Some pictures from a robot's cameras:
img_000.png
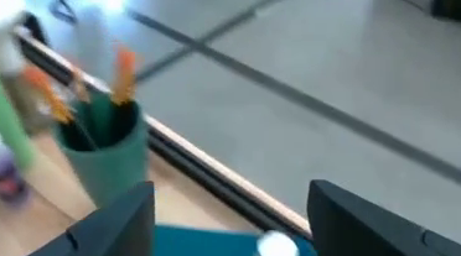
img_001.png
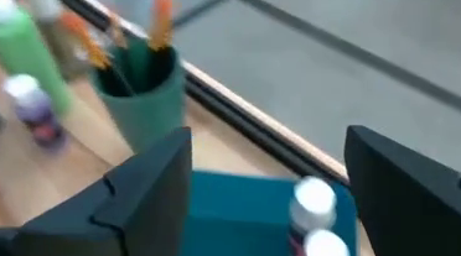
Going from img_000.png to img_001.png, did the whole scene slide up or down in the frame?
up

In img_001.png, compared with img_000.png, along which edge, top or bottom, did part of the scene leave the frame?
top

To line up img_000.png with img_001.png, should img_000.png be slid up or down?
up

